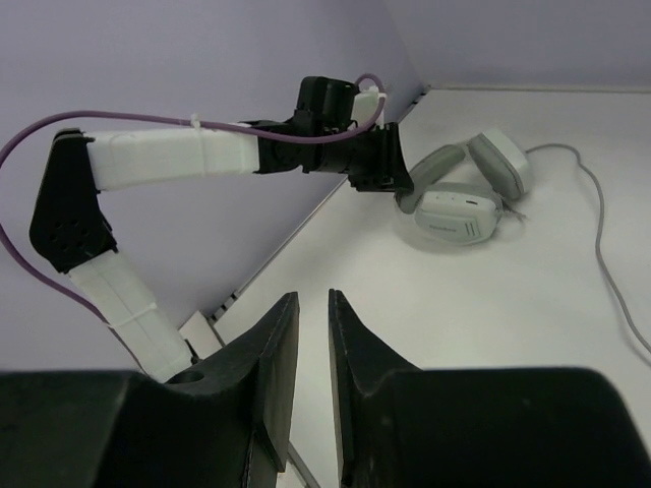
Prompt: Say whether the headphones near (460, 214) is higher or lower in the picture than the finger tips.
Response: Higher.

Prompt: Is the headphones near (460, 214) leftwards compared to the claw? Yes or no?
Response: No.

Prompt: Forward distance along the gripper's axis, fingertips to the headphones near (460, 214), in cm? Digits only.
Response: 30.3

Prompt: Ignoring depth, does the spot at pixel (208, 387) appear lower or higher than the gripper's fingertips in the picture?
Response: Lower.

